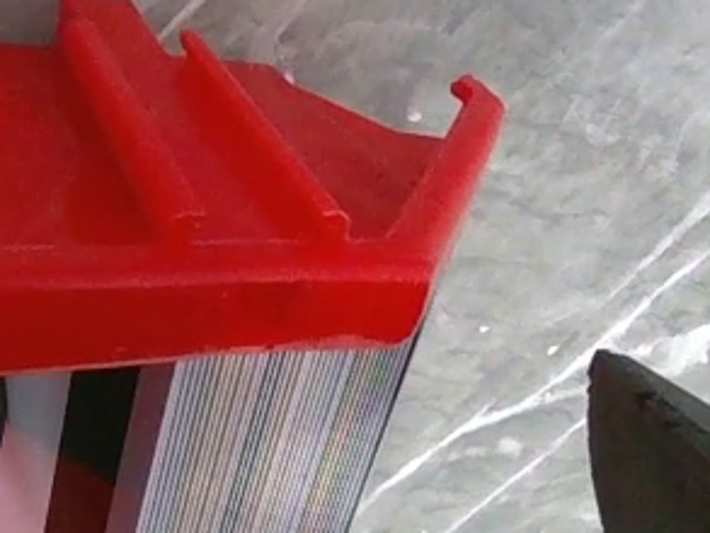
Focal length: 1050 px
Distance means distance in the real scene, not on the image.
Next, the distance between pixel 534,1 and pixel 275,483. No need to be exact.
10 centimeters.
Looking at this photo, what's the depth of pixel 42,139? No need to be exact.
13 centimeters.
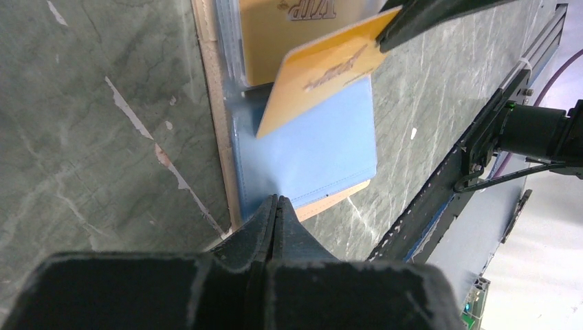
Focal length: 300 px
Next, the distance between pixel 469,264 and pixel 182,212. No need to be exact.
63 centimeters.
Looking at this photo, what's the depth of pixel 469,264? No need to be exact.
58 centimeters.
